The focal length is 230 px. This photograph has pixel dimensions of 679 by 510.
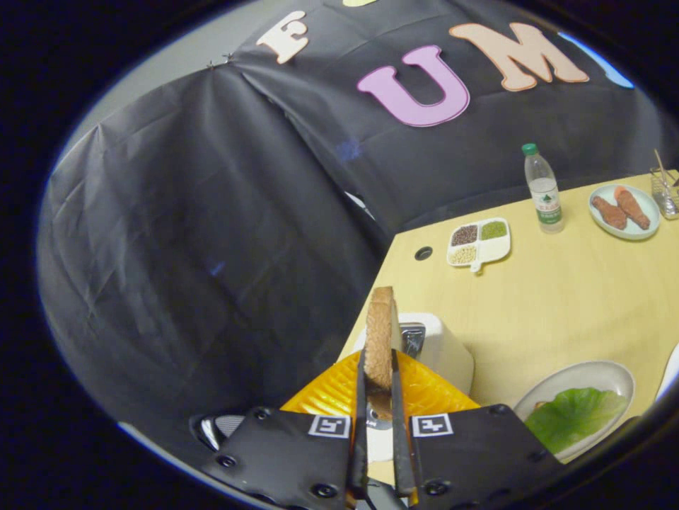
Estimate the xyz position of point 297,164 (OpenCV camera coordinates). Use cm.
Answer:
(-17.0, -38.4, 80.3)

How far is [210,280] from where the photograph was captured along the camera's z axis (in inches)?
24.75

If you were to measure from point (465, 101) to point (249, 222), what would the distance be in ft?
2.633

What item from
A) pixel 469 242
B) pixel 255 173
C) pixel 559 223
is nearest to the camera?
pixel 559 223

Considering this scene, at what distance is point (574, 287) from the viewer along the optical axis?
0.796ft

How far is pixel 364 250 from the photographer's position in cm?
93.3

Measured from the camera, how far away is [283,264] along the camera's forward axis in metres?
0.767

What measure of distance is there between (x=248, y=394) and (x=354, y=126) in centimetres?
112.8

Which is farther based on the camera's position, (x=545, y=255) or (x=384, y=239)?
(x=384, y=239)

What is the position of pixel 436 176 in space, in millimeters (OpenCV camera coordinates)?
(327, -323, 718)

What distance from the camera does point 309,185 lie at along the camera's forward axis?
2.718 feet

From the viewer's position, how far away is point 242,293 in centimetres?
68.0

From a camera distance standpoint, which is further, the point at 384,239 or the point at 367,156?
the point at 384,239

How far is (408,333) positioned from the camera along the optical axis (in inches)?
9.20

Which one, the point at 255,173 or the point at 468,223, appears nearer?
the point at 468,223

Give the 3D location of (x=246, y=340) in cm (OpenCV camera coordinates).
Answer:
(-31.0, 30.2, 65.8)

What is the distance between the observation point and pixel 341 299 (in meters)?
0.872

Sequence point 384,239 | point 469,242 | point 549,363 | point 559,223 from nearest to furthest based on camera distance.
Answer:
point 549,363 < point 559,223 < point 469,242 < point 384,239

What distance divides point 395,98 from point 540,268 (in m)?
0.715

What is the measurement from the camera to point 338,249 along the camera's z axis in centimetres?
88.0

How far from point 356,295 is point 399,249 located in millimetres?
290

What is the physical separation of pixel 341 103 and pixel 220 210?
589 millimetres

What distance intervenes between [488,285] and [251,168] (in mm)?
807
